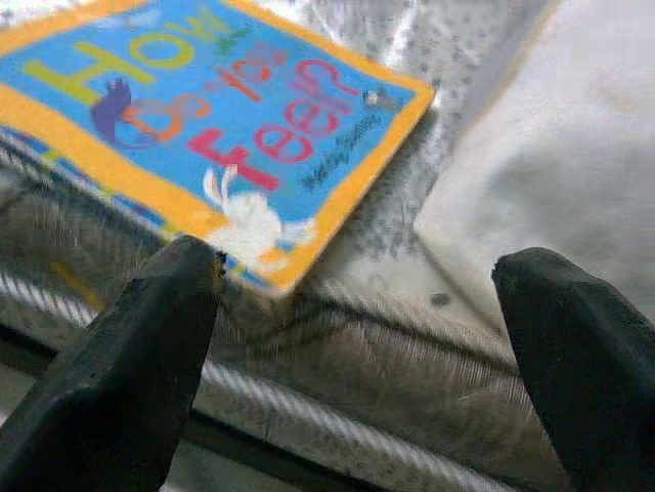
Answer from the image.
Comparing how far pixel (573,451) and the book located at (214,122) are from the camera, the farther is the book located at (214,122).
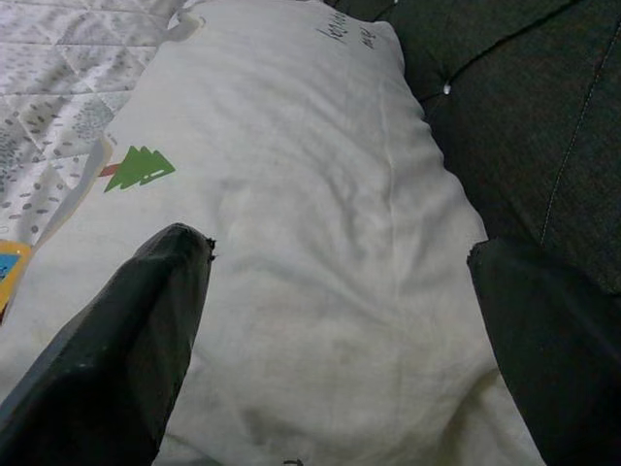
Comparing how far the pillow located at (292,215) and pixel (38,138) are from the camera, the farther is pixel (38,138).
